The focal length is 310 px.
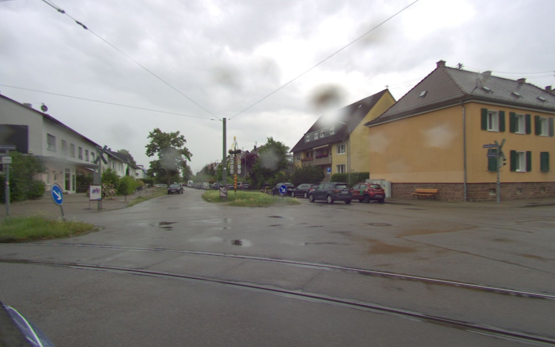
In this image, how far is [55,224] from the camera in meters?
9.20

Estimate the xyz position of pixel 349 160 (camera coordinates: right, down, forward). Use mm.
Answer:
(9123, -1539, 39708)

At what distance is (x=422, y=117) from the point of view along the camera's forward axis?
2412cm

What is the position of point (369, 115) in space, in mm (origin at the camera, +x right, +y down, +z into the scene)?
(12038, -7377, 40848)

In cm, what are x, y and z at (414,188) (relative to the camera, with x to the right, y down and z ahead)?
(1101, 115, 2495)

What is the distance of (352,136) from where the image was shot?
40.0 m

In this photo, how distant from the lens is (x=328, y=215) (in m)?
13.8

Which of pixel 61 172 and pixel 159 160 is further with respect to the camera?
pixel 159 160

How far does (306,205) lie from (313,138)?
1185 inches

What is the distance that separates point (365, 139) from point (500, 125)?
19.4 m

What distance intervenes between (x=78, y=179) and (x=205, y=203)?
66.7ft

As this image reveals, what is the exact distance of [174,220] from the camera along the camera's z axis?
12498mm

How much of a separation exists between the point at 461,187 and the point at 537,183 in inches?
292

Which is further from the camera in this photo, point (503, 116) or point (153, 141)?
point (153, 141)

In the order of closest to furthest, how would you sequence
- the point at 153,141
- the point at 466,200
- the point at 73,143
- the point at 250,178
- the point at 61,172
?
the point at 466,200
the point at 61,172
the point at 73,143
the point at 250,178
the point at 153,141

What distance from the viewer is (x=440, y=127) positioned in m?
22.6

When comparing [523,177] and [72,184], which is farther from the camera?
[72,184]

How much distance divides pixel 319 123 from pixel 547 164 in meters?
37.0

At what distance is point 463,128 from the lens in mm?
21090

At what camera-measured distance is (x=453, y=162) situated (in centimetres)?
2174

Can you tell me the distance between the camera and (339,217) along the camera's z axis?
1254 centimetres

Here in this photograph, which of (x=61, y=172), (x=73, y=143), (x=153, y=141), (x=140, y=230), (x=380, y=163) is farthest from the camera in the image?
(x=153, y=141)

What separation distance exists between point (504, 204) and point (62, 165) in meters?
37.6
